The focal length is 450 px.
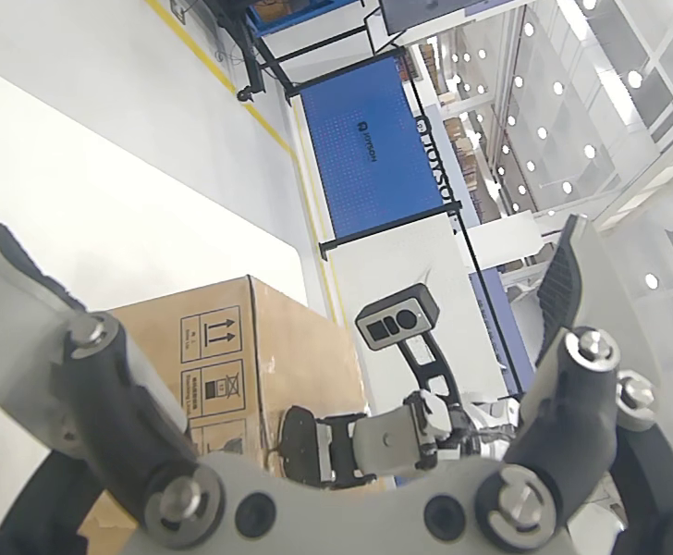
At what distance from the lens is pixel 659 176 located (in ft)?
15.098

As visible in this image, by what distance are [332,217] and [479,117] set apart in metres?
3.161

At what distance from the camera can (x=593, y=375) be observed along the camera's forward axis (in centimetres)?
7.4

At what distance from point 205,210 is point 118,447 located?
594 millimetres

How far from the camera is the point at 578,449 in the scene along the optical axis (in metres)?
0.069

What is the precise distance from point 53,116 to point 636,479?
1.563ft

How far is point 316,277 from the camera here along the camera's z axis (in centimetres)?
318.2

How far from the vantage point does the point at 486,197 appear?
17.825ft

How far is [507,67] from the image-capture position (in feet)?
17.131

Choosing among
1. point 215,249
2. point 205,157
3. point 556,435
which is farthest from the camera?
point 205,157

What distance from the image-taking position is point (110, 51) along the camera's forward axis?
1.503 m

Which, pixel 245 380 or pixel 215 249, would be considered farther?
pixel 215 249

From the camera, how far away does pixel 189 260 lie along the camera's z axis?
1.848ft

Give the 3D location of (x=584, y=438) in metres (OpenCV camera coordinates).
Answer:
(0.038, 0.025, 0.070)

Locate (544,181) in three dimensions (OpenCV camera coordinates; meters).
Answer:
(2.753, -1.238, 5.604)

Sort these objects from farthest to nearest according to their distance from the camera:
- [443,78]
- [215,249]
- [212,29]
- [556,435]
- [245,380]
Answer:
[443,78]
[212,29]
[215,249]
[245,380]
[556,435]

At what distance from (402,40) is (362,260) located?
1816mm

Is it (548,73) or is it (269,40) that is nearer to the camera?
(269,40)

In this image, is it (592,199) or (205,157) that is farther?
(592,199)

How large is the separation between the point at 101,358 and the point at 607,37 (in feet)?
19.614

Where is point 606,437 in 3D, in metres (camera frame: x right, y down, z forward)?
(0.042, 0.025, 0.071)

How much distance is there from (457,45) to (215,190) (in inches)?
175.22

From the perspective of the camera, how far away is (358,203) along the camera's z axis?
11.304 feet
